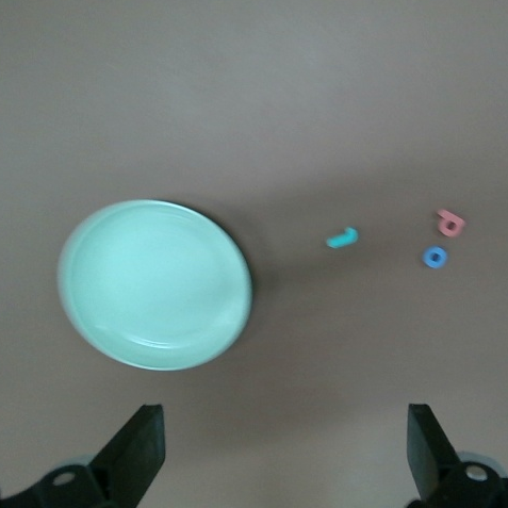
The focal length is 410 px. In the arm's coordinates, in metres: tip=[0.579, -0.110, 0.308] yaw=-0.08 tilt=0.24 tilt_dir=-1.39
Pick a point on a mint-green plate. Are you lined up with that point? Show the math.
Mint-green plate: pixel (157, 290)
Where the gripper would land: (285, 223)
Offset right in the image: about -0.149 m
Offset up in the image: about -0.071 m
Image right, in the arm's axes = (cos(yaw), sin(yaw)) = (cos(-0.08), sin(-0.08)) = (0.997, -0.080)
Image up, in the arm's axes = (-sin(yaw), cos(yaw)) = (0.080, 0.997)
Move = offset right * image right + offset up * image up = -0.149 * (0.997, -0.080) + (-0.071) * (0.080, 0.997) = (-0.154, -0.059) m
Target = tip + move = (0.579, -0.110) + (-0.154, -0.059) = (0.425, -0.169) m
Distance to move = sqrt((-0.154)^2 + (-0.059)^2) = 0.165 m
Lined up (within 0.02 m)? 0.165 >= 0.02, so no
